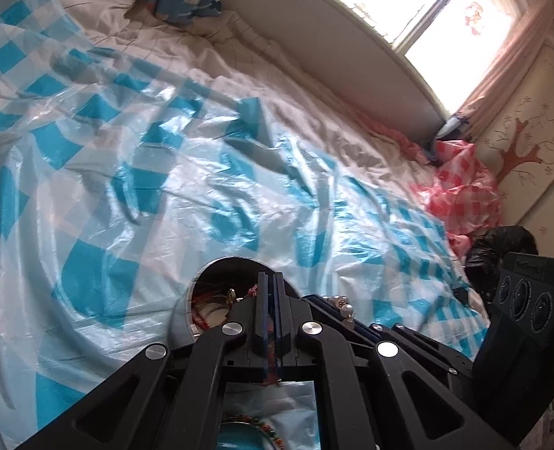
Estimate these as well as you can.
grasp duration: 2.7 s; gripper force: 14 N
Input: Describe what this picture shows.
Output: A black gripper reaches toward a round open container holding small items on a shiny blue-and-white checked plastic sheet, with a bright window behind.
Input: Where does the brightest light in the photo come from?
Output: The brightest light comes from the window at the top right.
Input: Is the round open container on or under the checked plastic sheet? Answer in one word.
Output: On
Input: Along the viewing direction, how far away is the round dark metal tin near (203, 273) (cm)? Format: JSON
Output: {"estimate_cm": 15.9}
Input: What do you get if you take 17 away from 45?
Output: It comes to 28.
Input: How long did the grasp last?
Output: The grasp lasted 2.7 seconds.
